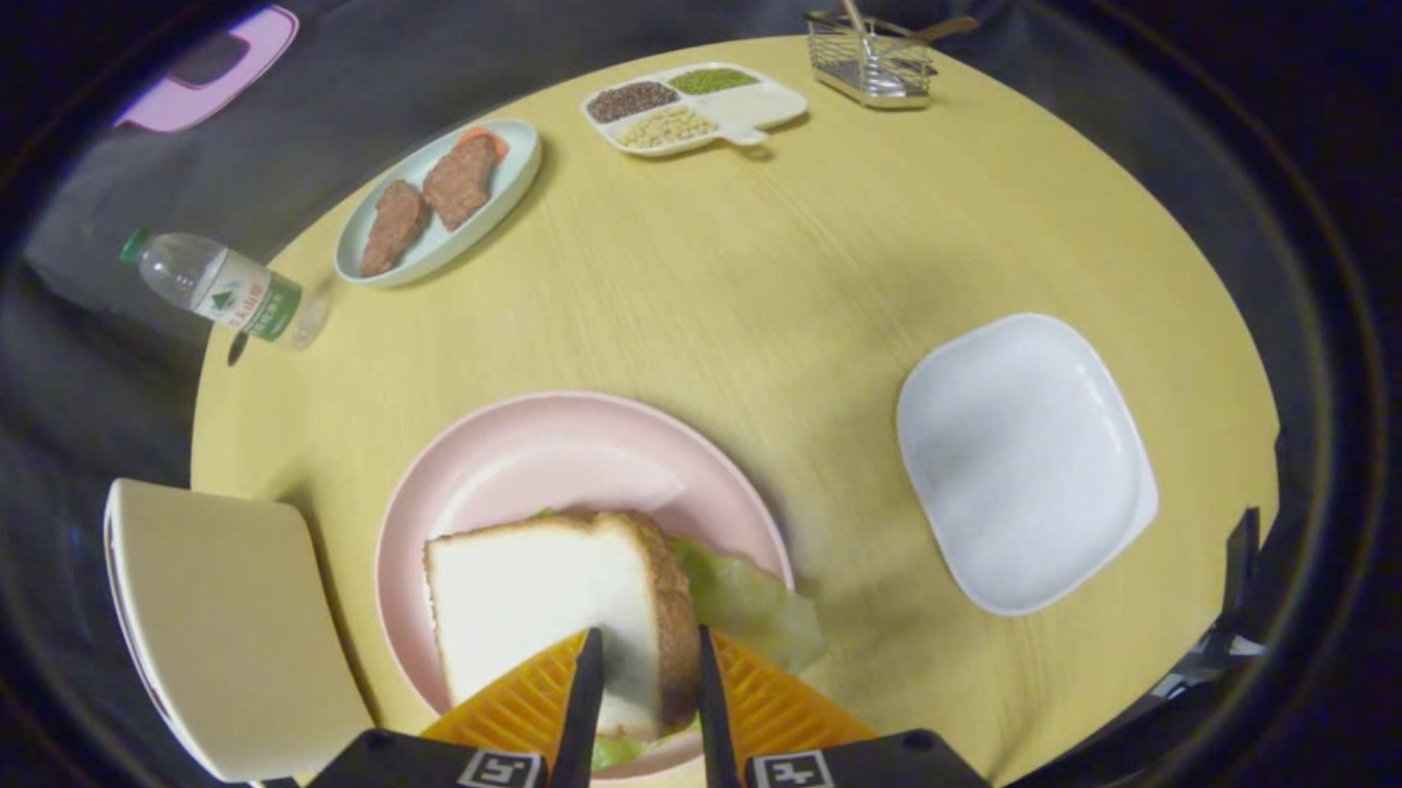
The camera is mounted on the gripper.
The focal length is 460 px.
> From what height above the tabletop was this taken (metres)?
0.21m
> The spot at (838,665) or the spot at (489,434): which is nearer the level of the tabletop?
the spot at (838,665)
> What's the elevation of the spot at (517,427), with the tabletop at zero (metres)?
0.02m
